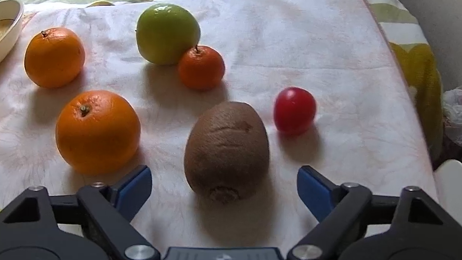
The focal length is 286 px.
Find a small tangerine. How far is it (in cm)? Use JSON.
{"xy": [202, 68], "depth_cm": 21.1}
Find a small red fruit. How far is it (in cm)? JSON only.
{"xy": [294, 110], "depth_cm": 18.2}
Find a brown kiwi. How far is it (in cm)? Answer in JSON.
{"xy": [226, 150], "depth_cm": 14.9}
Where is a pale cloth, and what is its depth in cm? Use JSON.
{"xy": [295, 39], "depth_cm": 26.4}
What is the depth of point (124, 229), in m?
0.07
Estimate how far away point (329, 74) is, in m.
0.23
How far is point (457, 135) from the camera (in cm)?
51.3
